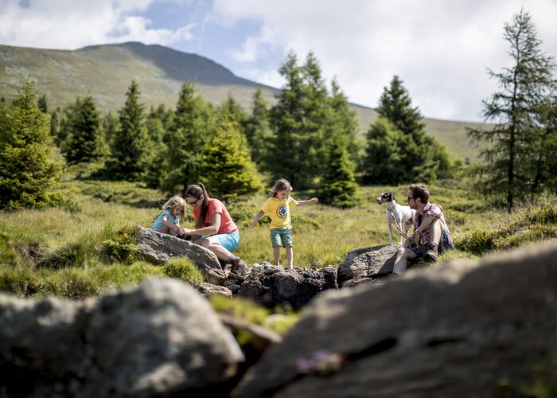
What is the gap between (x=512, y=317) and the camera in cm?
221

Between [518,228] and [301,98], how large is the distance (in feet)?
98.4

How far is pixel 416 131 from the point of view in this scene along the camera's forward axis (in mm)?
41906

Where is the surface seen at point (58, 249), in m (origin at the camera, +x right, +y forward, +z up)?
(-4.93, 8.59, -1.13)

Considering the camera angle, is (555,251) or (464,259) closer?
(555,251)

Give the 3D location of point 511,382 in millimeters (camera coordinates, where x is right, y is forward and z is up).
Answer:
(1380, 2273, -1087)

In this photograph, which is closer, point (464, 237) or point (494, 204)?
point (464, 237)

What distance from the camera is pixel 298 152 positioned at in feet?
117

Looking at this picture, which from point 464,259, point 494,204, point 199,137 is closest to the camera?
point 464,259

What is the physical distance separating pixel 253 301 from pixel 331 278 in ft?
5.62

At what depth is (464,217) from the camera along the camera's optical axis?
62.5 feet

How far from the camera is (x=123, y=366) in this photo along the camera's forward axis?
242 centimetres

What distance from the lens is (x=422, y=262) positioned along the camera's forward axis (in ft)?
26.3

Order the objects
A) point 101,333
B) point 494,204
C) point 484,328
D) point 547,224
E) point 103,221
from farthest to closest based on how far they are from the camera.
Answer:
point 494,204 → point 103,221 → point 547,224 → point 101,333 → point 484,328

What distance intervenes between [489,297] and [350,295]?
0.80 metres

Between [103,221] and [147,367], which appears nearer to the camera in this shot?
[147,367]

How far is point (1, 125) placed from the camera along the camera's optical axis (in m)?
18.9

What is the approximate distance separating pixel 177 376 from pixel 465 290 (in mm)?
1795

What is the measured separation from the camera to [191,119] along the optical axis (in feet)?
96.2

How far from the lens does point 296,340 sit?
7.86ft

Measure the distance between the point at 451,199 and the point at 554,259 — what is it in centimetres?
3029

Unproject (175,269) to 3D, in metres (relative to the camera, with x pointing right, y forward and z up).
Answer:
(-2.16, 8.05, -1.48)

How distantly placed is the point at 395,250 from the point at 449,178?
1562 inches
